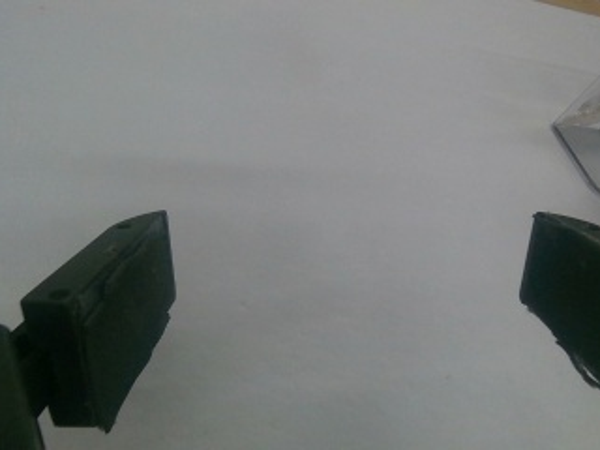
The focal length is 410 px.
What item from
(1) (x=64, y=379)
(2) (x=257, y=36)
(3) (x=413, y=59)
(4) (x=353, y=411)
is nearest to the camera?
(1) (x=64, y=379)

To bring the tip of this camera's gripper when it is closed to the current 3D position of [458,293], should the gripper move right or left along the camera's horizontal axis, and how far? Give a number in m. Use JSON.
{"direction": "right", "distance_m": 0.049}

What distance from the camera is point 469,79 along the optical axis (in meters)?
0.26

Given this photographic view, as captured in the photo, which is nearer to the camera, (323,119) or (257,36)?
(323,119)

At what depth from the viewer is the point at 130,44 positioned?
186 mm

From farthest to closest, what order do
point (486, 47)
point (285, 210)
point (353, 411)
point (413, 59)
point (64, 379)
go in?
point (486, 47) → point (413, 59) → point (285, 210) → point (353, 411) → point (64, 379)

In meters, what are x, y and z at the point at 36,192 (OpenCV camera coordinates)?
(-0.085, -0.011, 0.132)

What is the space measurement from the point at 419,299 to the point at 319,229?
4.4cm

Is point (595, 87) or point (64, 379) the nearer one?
point (64, 379)

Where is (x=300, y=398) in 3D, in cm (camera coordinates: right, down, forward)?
(0.0, 4.9, 11.5)

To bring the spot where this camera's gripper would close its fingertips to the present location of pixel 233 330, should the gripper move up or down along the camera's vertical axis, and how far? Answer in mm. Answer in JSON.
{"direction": "down", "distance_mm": 25}

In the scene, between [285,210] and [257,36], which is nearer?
[285,210]

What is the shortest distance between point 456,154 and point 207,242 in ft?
0.45

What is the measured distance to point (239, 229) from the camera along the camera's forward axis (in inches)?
5.66

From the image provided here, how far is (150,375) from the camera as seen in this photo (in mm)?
110

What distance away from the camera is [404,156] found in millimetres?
193

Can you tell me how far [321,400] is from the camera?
0.12 m

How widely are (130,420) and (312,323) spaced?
2.26 inches

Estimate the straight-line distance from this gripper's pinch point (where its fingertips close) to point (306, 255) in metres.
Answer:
0.03

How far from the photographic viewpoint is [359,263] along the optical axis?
0.490ft

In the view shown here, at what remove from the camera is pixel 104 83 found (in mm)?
167

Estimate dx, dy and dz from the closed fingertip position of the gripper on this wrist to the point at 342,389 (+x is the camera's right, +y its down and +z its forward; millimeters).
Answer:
(1, 42, 8)

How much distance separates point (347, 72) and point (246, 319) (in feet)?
0.51

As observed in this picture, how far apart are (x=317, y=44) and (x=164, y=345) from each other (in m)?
0.18

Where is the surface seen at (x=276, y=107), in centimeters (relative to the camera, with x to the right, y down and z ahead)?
(-1.1, -5.4, 18.8)

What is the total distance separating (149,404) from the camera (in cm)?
10.5

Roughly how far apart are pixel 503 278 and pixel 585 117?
0.13 metres
